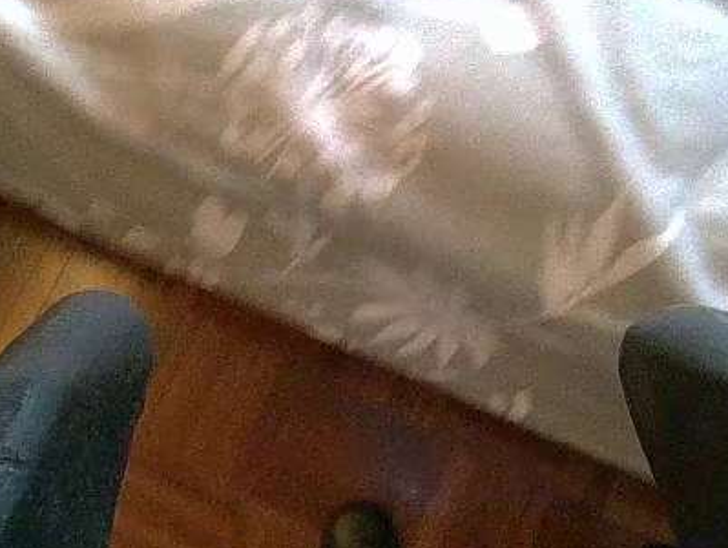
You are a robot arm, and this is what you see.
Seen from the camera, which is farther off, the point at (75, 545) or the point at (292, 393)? point at (292, 393)
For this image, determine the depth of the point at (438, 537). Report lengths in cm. 64.3
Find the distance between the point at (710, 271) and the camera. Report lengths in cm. 19.9
